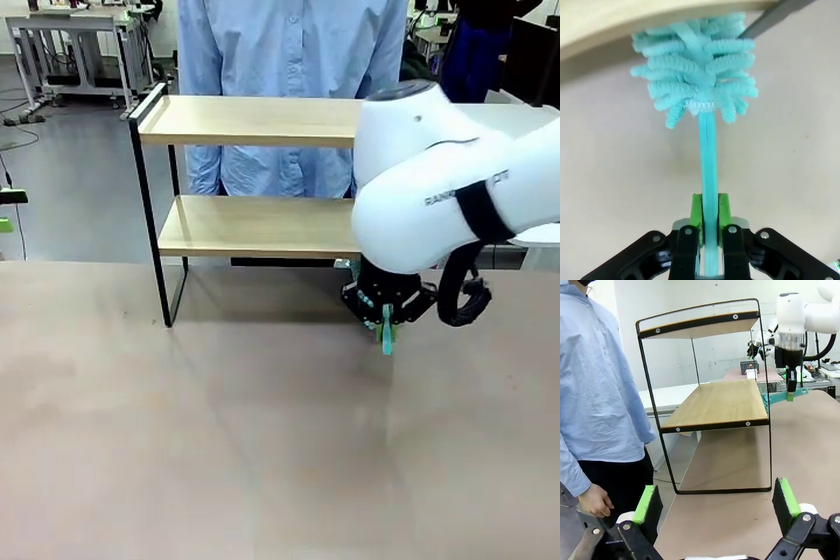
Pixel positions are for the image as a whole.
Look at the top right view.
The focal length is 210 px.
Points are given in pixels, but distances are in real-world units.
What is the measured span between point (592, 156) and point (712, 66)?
20.0cm

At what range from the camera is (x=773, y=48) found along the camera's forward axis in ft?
0.675

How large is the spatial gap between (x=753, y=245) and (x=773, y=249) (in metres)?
0.012

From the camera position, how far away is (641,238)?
95 mm

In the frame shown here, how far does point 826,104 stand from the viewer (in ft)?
0.720

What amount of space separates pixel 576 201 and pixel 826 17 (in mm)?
407

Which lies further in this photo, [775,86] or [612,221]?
[612,221]

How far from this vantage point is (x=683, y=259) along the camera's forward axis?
0.082m

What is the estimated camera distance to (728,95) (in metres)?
0.116

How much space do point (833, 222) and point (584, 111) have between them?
377 mm

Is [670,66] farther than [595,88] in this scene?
No

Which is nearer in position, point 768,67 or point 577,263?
point 768,67

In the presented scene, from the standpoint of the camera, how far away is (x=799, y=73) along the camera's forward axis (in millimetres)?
211

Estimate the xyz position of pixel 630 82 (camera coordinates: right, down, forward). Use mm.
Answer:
(-76, -62, 218)

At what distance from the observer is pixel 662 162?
0.241 meters

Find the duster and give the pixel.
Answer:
[696, 65]

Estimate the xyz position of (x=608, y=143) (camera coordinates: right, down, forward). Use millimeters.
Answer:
(-109, 4, 237)

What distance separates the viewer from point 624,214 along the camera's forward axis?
0.261m
